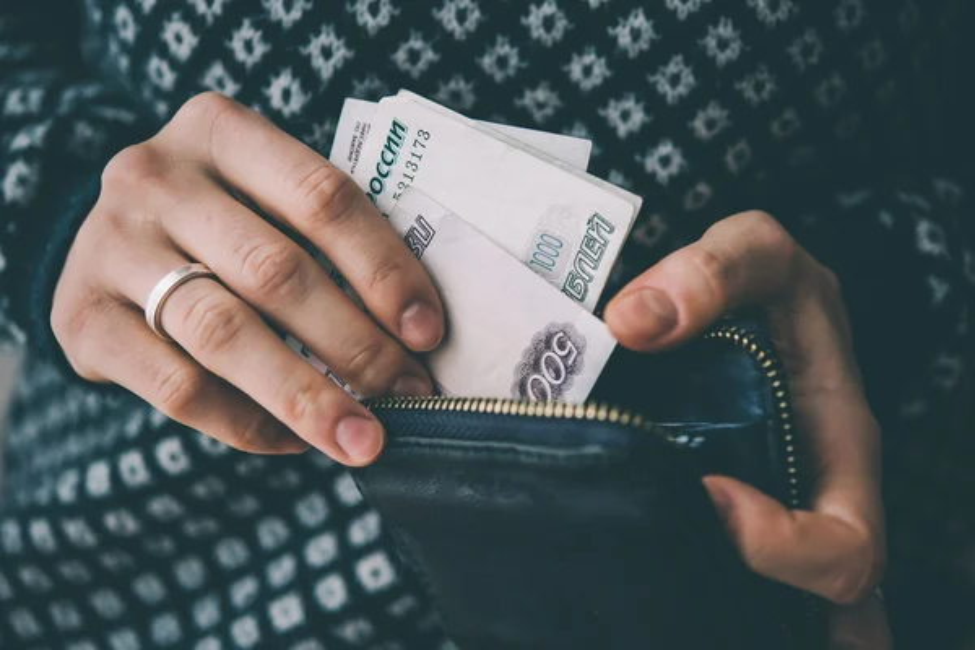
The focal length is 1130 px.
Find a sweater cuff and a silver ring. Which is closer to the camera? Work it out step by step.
Sweater cuff: pixel (56, 264), depth ≈ 33.3 cm
Silver ring: pixel (168, 291), depth ≈ 29.0 cm
Compare the depths: 29.0 < 33.3
Closer to the camera: silver ring
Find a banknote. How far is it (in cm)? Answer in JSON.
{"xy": [499, 190], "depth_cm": 29.3}
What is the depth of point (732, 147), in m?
0.308
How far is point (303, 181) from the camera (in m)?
0.286
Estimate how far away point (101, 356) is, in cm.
30.4
